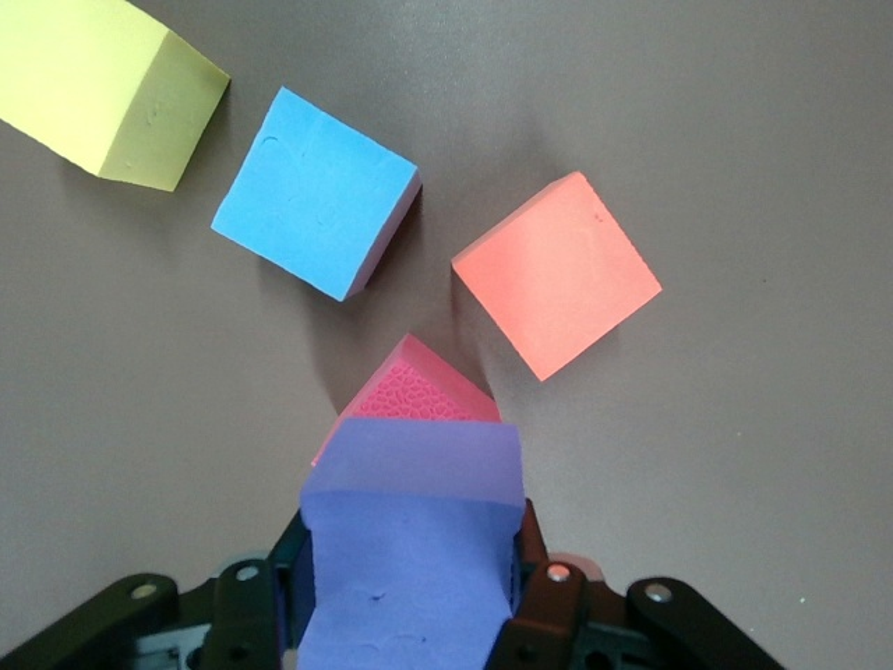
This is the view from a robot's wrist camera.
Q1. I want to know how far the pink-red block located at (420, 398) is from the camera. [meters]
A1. About 0.221 meters

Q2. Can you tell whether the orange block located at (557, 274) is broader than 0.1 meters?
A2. No

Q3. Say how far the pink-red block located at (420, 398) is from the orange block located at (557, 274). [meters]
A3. About 0.074 meters

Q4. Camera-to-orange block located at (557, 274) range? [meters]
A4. About 0.214 meters

